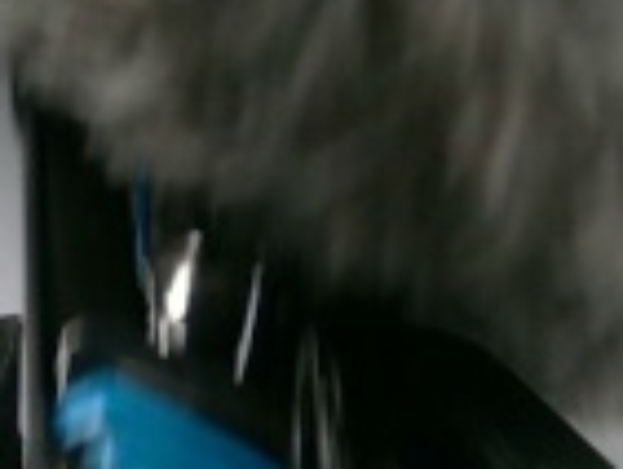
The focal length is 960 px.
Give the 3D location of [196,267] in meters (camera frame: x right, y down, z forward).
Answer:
(-0.010, 0.003, 0.085)

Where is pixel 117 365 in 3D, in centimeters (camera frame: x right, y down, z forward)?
(-1.6, 1.1, 7.9)

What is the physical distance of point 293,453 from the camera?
0.081 metres

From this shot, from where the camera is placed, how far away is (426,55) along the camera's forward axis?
2.88 inches

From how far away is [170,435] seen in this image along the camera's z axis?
0.076 metres

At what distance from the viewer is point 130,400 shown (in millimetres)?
77

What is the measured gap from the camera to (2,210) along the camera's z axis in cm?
13.7

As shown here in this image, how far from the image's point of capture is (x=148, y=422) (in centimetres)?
7.6

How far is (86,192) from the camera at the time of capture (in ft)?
0.296

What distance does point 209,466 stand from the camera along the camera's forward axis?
76 mm

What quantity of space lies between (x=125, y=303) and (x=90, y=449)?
15 millimetres

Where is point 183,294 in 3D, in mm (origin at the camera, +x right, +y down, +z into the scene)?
(-11, 5, 84)

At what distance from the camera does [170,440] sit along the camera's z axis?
76mm
